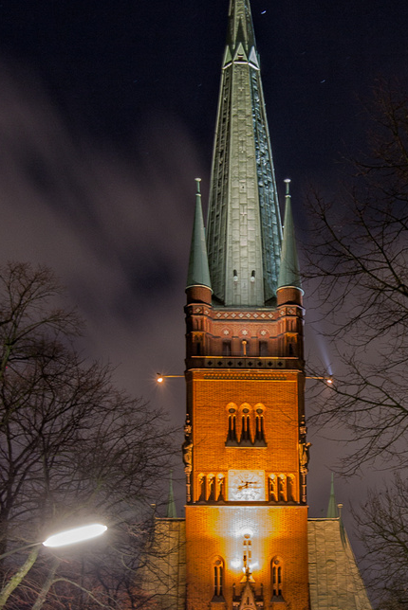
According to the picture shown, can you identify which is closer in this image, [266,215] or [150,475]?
[150,475]

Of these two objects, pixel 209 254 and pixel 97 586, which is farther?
pixel 209 254

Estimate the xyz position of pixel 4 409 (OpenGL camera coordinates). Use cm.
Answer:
(-435, -229, -2356)

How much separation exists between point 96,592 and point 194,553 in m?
41.9

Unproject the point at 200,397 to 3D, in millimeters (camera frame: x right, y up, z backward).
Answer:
(-217, -6118, -71128)

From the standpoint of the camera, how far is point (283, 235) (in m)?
76.8

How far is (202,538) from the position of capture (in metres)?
68.6

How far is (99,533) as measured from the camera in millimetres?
13389

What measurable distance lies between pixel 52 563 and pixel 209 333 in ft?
158

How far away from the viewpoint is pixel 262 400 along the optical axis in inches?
2798

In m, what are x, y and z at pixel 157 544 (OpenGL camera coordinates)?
(-1.38, -7.05, -31.55)

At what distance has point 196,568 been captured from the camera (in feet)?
224

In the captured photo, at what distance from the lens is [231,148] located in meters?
80.2

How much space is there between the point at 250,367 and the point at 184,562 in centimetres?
1359

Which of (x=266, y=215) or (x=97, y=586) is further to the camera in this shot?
(x=266, y=215)

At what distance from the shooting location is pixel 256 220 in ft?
255

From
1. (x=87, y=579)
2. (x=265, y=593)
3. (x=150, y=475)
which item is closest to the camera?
(x=150, y=475)

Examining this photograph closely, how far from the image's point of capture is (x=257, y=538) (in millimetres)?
69012

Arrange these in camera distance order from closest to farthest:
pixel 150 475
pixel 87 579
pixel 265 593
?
pixel 150 475, pixel 87 579, pixel 265 593

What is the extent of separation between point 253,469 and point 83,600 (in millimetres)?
35720

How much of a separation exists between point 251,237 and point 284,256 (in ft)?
13.4

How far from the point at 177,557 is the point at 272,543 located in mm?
7053

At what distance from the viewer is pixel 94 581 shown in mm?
30012
